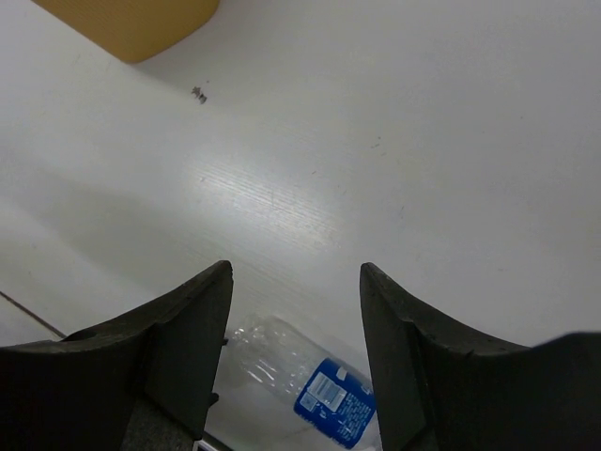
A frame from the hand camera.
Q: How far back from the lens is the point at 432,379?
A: 6.2 cm
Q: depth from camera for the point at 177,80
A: 52.8 cm
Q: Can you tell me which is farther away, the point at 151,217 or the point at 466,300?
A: the point at 151,217
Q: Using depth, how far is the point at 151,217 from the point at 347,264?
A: 27.7 cm
